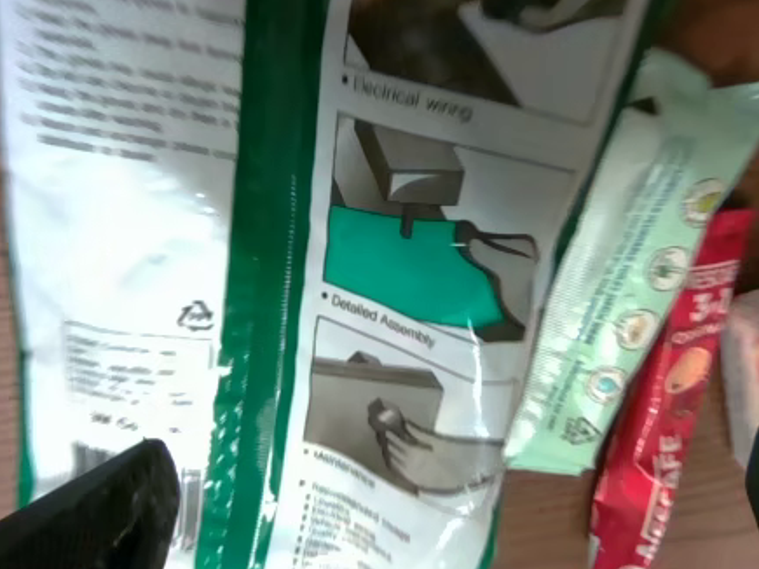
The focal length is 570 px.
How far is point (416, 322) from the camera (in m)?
0.123
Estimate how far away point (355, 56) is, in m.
0.107
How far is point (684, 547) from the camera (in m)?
0.232
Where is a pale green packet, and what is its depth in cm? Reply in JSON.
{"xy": [683, 149], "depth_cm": 13.6}
